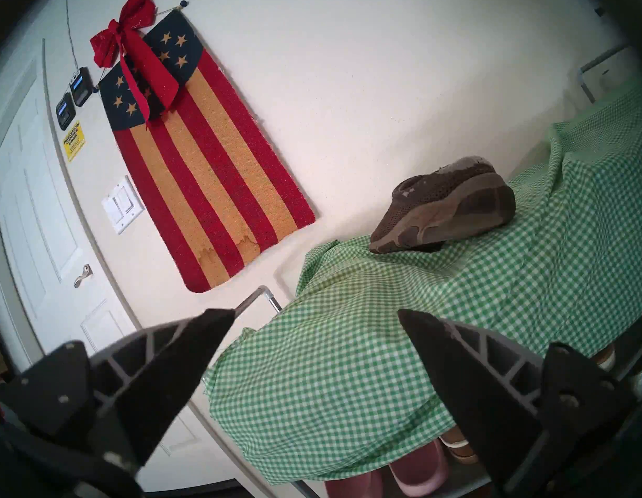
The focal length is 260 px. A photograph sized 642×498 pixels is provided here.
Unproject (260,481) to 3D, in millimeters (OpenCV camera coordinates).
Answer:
(-177, 685, 644)

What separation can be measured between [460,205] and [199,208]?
1.818ft

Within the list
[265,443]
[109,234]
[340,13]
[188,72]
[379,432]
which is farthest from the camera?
[109,234]

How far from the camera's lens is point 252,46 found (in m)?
0.528

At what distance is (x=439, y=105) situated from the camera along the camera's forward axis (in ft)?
1.608

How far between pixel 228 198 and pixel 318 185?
20.6 centimetres

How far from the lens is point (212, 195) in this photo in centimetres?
56.9

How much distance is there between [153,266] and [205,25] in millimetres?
636

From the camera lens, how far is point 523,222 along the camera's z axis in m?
0.185

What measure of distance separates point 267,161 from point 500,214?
18.46 inches

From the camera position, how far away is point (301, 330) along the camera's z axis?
241 millimetres

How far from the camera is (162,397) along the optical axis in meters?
0.067

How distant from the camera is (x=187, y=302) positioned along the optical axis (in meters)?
0.610

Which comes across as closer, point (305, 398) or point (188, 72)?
point (305, 398)

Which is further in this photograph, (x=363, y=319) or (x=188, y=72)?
(x=188, y=72)

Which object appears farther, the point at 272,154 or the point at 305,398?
the point at 272,154

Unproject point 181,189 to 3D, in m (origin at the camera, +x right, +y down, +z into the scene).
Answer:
(-0.332, -0.142, 0.577)

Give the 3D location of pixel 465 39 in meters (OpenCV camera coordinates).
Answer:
(0.319, -0.459, 0.464)

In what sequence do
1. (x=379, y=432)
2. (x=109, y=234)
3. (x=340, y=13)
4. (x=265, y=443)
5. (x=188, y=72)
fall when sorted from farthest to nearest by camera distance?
(x=109, y=234) → (x=188, y=72) → (x=340, y=13) → (x=265, y=443) → (x=379, y=432)

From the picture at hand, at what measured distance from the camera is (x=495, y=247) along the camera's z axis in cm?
18.9

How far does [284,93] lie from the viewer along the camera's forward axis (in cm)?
53.0

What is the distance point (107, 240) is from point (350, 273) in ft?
2.335

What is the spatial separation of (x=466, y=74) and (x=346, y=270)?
1.667ft
